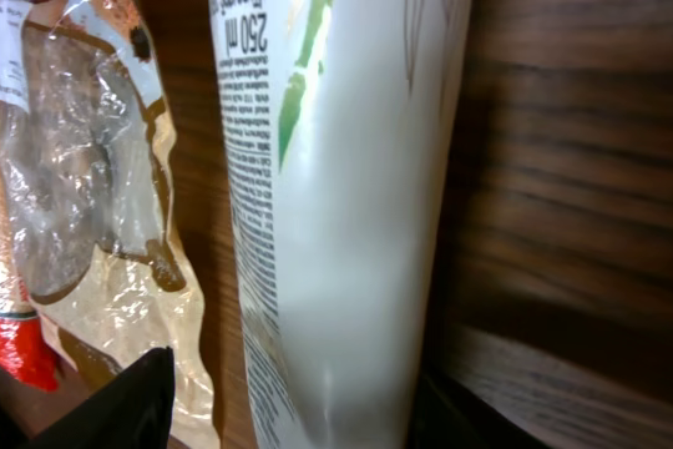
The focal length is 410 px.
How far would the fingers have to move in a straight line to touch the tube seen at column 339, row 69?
Close to 69 mm.
